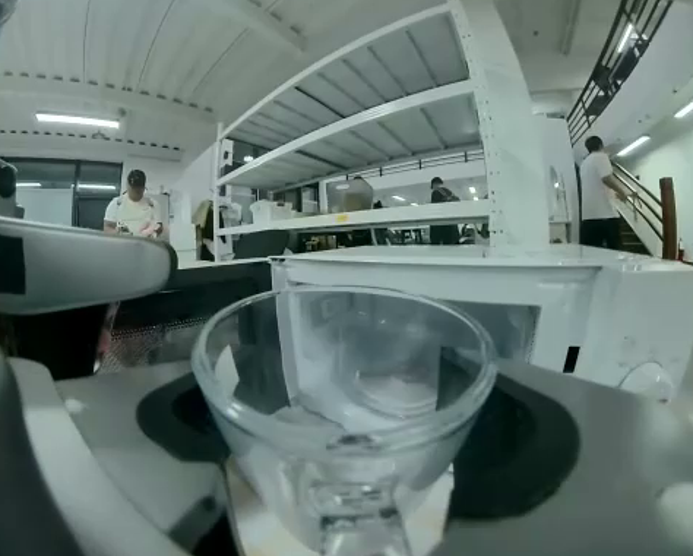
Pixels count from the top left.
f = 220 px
Prompt: Measure the straight-line distance from the white microwave at pixel <531, 288> to the spot at pixel <379, 265>. (Unit: cm)
Response: 13 centimetres or so.

Prompt: How far into the scene is the spot at pixel <415, 152>, counting from the camera? (Unit: cm)
Response: Somewhere near 117 centimetres.

Prompt: What's the z-distance of the spot at pixel <459, 73> from the camera? (Unit: cm)
Response: Depth: 84 centimetres.

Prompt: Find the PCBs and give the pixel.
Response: The camera can't see the PCBs from here.

